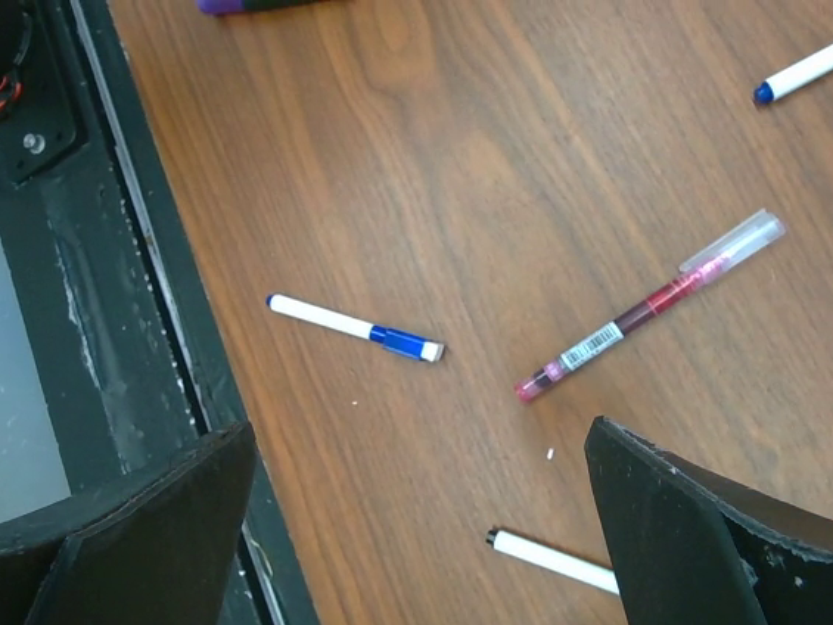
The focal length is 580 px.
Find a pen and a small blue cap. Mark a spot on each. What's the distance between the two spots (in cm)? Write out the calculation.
Pen: pixel (761, 229), depth ~ 25.8 cm
Small blue cap: pixel (761, 95), depth ~ 26.0 cm
Gap in the image plane ~ 6.1 cm
Depth gap = 26.0 - 25.8 = 0.2 cm
Straight-line distance = sqrt(gap in the image plane**2 + depth gap**2) = sqrt(6.1**2 + 0.2**2) = 6.1 cm
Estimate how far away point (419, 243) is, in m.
0.318
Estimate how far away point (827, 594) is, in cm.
6.1
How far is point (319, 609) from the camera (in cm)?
33.4
